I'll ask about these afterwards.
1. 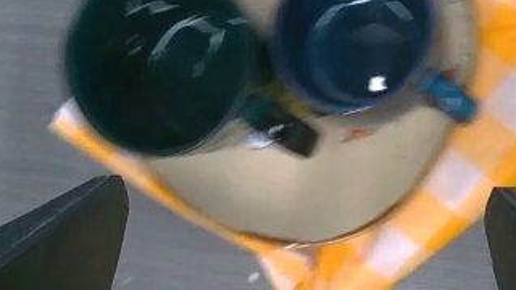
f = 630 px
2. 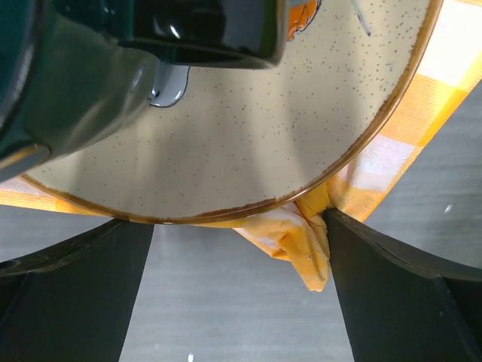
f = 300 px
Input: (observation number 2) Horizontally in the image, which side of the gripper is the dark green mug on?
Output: left
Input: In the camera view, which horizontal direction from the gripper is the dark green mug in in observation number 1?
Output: left
